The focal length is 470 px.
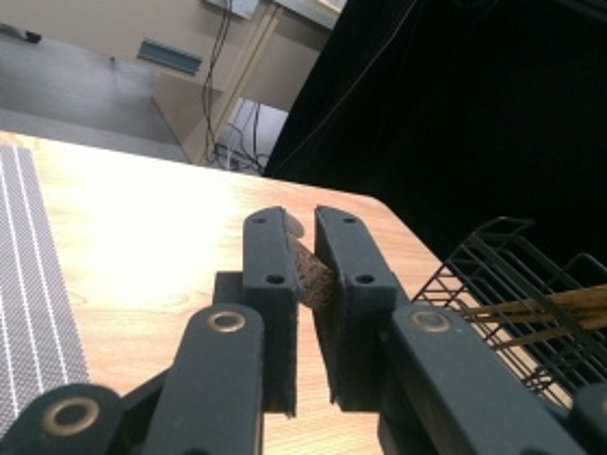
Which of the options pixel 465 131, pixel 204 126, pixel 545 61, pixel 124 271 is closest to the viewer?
pixel 124 271

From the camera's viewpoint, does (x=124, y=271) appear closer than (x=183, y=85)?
Yes

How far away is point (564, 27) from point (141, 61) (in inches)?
46.55

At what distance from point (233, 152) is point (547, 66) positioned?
1.214m

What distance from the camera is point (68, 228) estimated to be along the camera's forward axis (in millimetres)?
318

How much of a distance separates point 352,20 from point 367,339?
1506mm

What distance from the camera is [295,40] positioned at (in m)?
1.664

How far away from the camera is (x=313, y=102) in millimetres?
1554

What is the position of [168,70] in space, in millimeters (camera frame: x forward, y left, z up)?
(1495, 445, 516)

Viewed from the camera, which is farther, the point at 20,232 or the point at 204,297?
the point at 204,297

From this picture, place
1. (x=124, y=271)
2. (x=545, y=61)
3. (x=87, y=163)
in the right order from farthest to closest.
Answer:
(x=545, y=61) > (x=87, y=163) > (x=124, y=271)

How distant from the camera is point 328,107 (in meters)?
1.547

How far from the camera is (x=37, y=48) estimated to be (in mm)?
1884

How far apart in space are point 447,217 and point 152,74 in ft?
5.452

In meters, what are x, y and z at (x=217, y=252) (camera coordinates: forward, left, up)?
(0.392, 0.073, -0.021)

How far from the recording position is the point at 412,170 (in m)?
1.563

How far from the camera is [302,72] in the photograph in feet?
5.784

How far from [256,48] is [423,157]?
665mm

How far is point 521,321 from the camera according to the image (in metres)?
0.359

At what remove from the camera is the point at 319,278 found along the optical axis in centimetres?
9.0

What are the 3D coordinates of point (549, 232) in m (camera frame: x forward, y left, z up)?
(1.231, -0.603, -0.013)

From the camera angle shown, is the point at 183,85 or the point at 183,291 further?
the point at 183,85

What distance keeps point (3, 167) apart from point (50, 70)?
5.833 feet
